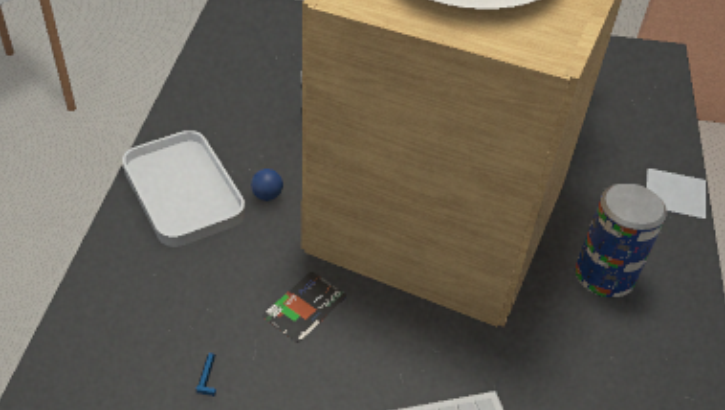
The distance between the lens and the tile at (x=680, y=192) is 110.2cm.
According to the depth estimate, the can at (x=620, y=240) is 91.3cm from the camera.
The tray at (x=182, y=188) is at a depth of 106.0cm.
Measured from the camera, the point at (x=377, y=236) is 92.9cm away.
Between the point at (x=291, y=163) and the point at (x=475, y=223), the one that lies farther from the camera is the point at (x=291, y=163).
